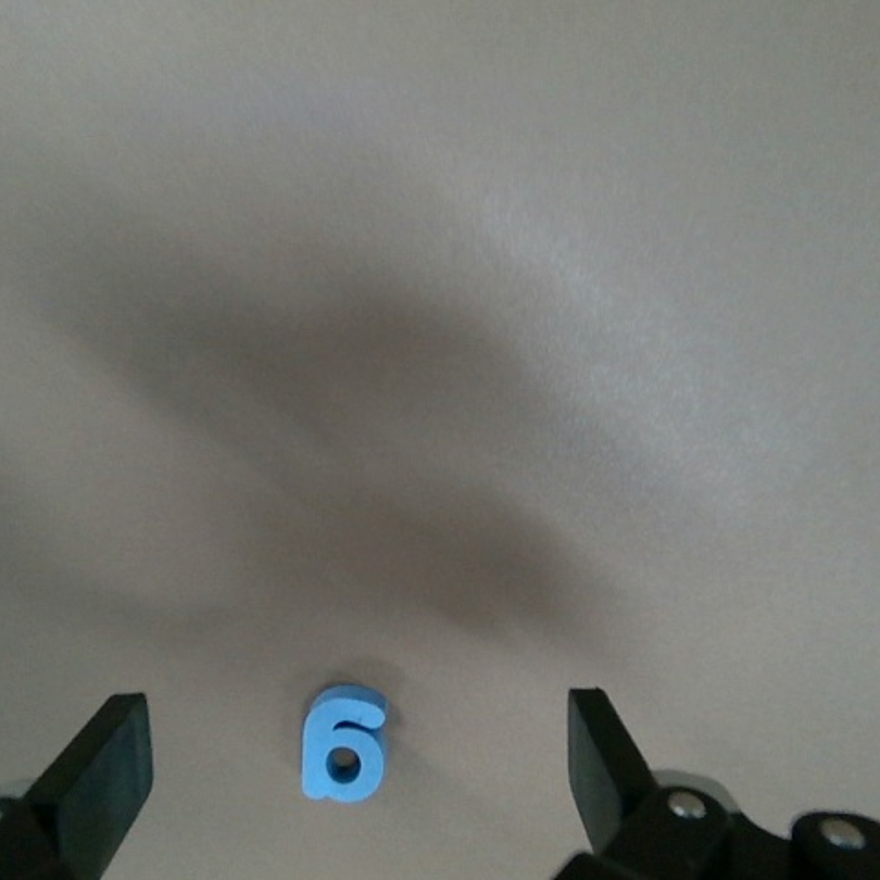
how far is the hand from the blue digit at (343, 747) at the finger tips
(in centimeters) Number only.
5.2
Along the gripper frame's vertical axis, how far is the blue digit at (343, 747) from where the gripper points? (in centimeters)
3.4 down
